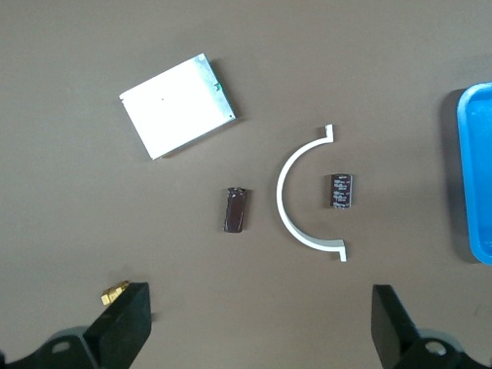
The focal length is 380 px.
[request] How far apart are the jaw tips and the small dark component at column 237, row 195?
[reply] Around 38.0cm
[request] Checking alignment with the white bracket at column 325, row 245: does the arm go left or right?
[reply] Right
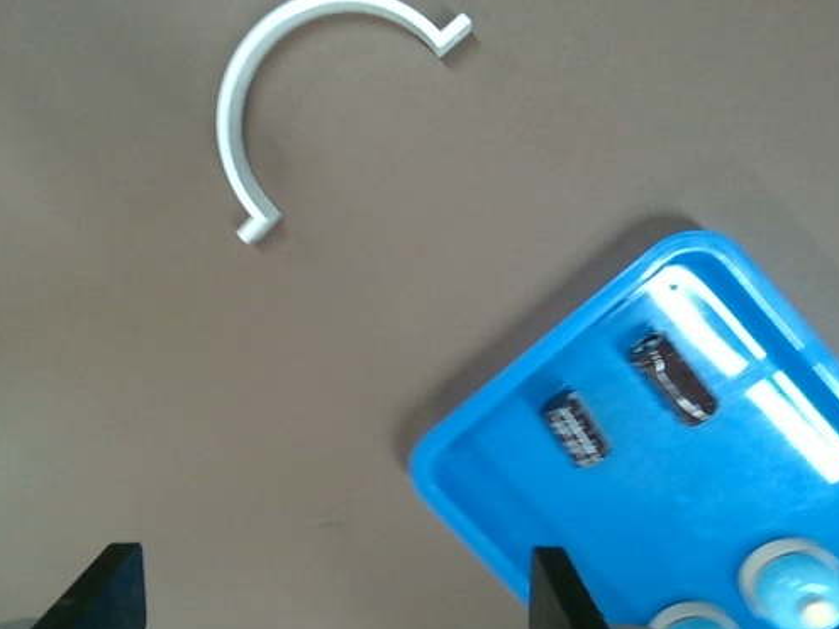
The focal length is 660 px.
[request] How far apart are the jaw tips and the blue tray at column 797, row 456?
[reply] Around 42.0cm
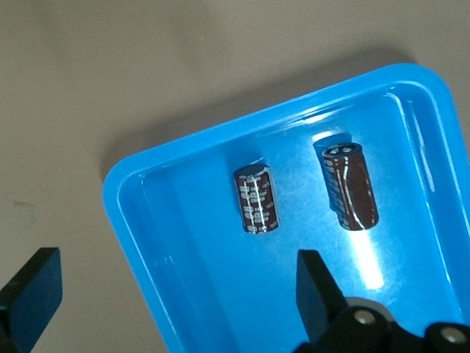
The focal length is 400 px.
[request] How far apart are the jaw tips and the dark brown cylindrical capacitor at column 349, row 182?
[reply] Around 17.4cm
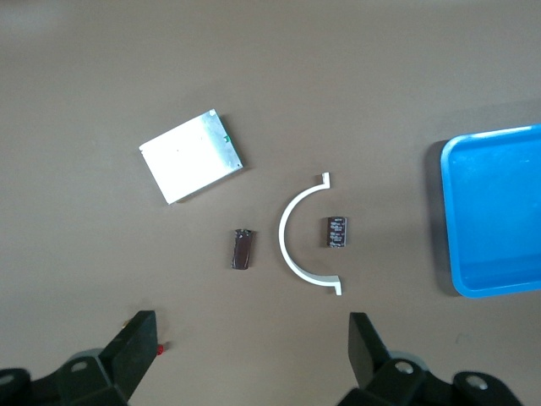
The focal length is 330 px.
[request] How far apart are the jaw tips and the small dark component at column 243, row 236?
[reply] Around 36.3cm
